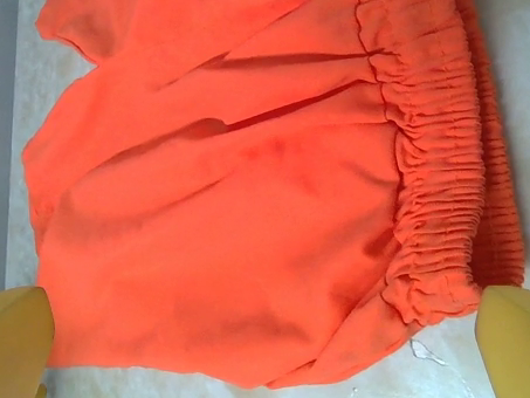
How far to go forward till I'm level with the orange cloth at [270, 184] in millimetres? Approximately 136 millimeters.
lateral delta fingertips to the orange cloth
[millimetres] 4 millimeters to the right.
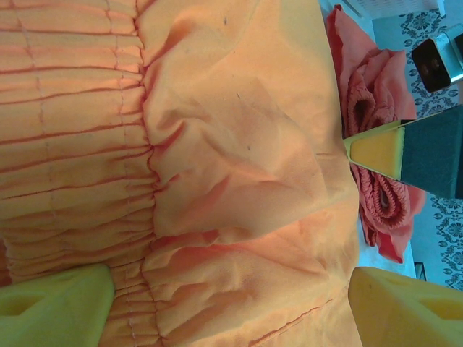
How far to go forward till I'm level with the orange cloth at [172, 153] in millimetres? Approximately 25 millimeters.
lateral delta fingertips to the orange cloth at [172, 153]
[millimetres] 20 millimeters to the left.
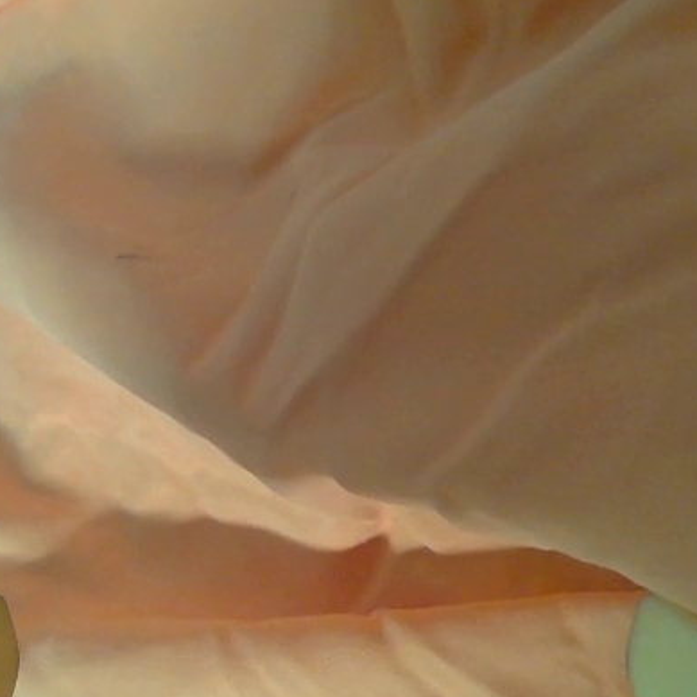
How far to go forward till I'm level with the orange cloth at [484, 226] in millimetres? Approximately 37 millimeters.
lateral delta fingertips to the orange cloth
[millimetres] 25 millimeters to the right.
